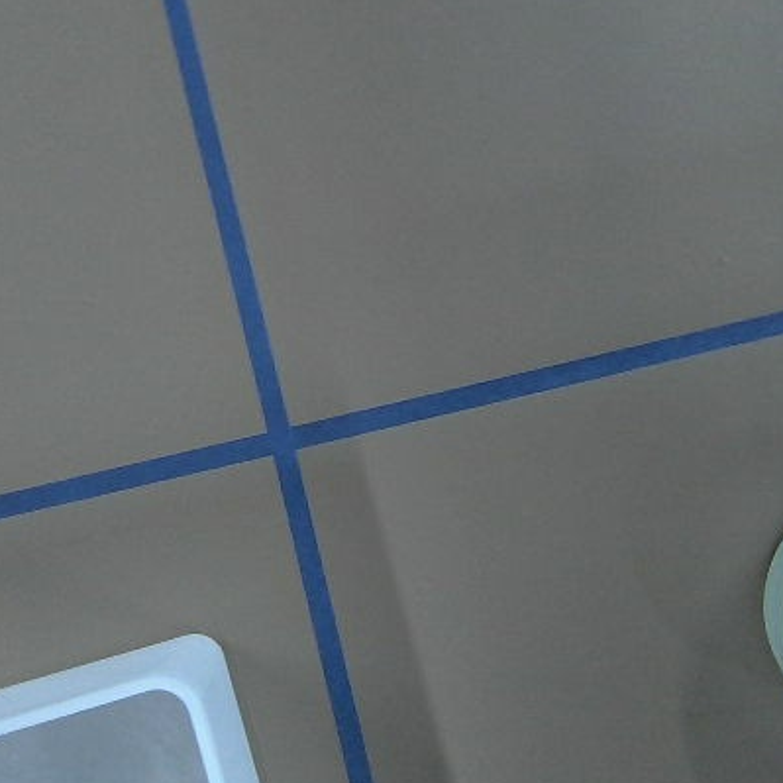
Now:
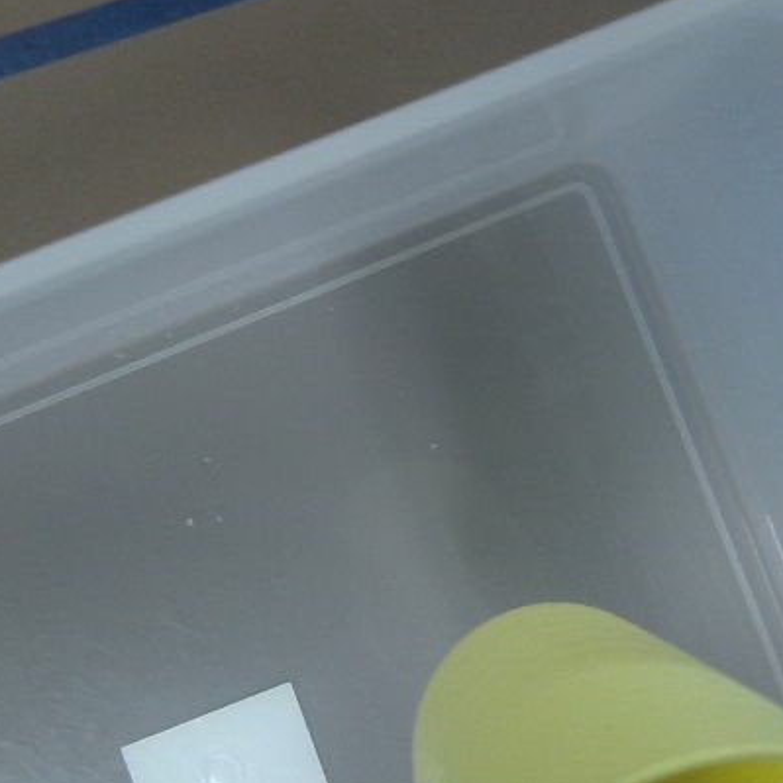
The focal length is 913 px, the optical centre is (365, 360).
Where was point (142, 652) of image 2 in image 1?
out of view
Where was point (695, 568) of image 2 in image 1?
out of view
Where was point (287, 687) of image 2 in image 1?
out of view
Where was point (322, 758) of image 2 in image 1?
out of view
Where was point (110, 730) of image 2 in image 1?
out of view
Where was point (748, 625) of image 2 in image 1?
out of view
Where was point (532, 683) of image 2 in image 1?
out of view
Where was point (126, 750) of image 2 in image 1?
out of view
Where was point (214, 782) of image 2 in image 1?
out of view
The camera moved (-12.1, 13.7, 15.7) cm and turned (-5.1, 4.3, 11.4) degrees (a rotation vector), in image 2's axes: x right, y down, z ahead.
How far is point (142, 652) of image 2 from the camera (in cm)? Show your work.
Same point in image 1: out of view, so can't triangulate
Depth by eye ≈ 22.9 cm
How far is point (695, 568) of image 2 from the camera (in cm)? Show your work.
Same point in image 1: out of view, so can't triangulate
Depth by eye ≈ 24.3 cm
